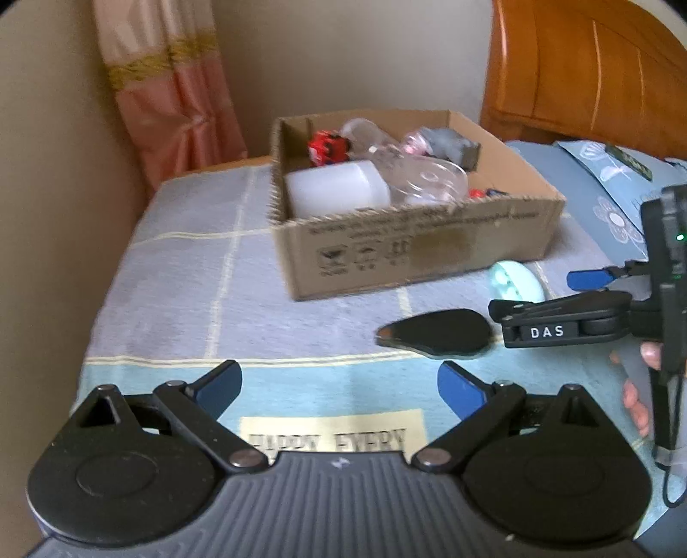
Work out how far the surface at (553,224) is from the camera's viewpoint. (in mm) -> 241
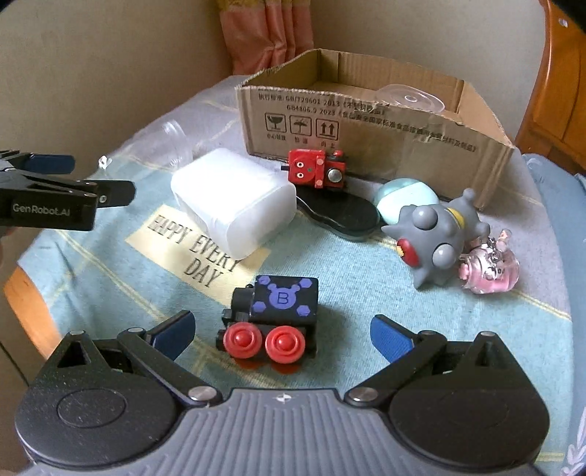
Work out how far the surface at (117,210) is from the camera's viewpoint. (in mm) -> 238
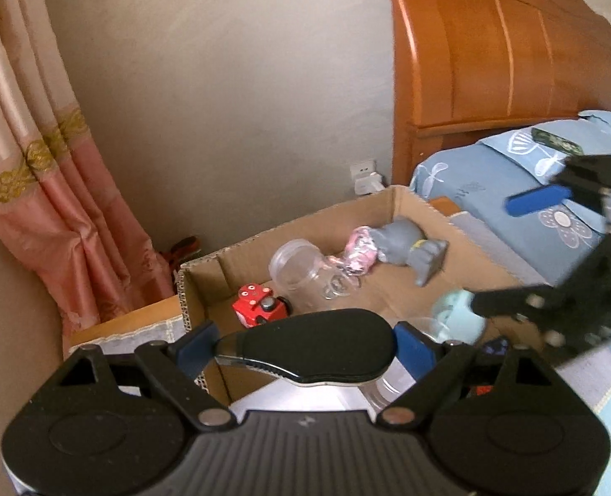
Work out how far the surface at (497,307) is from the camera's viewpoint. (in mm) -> 143
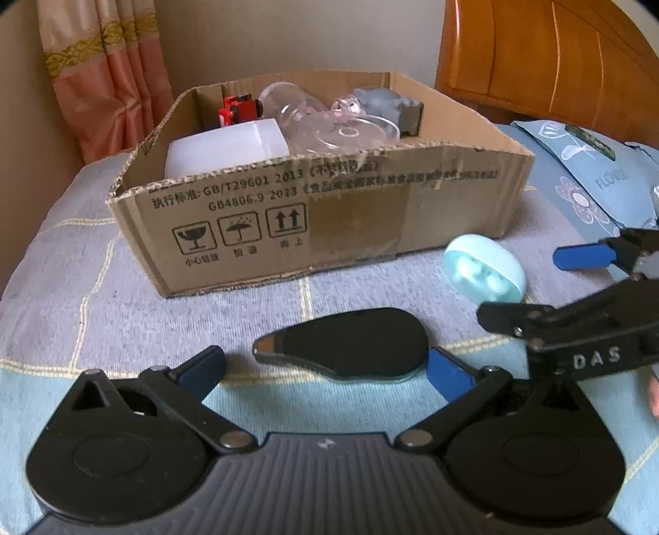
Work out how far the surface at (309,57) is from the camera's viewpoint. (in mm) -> 683
